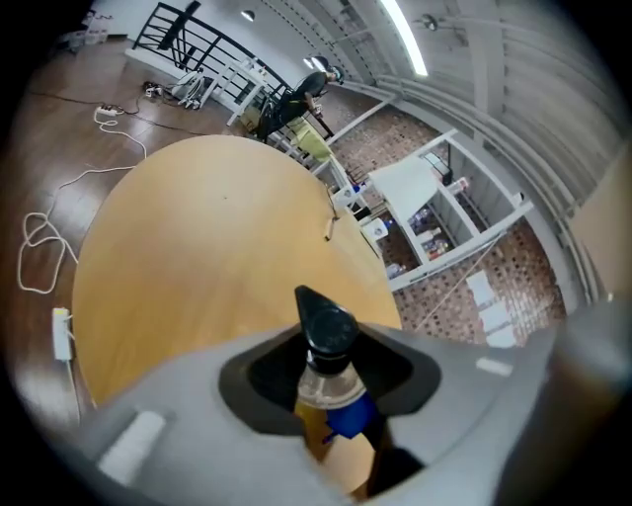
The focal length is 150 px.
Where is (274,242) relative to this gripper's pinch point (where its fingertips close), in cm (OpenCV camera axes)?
(-9.4, -6.9, 14.5)

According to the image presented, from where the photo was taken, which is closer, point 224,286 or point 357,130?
point 224,286

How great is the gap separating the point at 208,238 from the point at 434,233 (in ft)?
4.413

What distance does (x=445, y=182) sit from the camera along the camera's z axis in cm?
102.5

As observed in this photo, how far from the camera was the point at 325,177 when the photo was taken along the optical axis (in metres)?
2.577

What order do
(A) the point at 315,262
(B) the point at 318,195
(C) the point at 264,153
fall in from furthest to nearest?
(B) the point at 318,195
(C) the point at 264,153
(A) the point at 315,262

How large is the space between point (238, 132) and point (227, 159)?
2.214 metres

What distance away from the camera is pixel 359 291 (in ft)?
1.448

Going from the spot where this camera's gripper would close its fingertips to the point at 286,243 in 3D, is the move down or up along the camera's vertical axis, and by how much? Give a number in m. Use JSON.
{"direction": "up", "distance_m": 0.068}

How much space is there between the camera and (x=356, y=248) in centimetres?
42.9

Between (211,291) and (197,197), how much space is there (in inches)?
5.28

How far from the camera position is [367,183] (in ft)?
1.902

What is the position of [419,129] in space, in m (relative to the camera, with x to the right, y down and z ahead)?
(1.559, -1.967, 1.758)

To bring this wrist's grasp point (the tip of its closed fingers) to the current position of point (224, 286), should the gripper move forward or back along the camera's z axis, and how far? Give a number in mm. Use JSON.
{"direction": "forward", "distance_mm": 43}

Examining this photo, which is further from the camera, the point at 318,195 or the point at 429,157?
the point at 429,157

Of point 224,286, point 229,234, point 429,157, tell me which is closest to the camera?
point 224,286

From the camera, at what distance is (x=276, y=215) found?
29.6 cm

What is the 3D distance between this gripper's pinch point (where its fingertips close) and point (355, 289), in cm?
33.1

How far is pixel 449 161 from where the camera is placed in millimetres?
1175

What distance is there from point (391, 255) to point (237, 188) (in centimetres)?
172.8

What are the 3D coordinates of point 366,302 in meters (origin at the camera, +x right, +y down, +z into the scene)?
(0.138, 0.162, 0.443)

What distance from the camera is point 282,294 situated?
0.711ft

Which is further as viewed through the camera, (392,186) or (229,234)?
(392,186)

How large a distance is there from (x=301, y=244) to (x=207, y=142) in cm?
29.3

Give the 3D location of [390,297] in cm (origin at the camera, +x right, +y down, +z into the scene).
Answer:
(34.6, 23.9, 70.7)

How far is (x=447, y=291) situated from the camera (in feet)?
4.007

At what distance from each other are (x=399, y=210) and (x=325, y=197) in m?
0.318
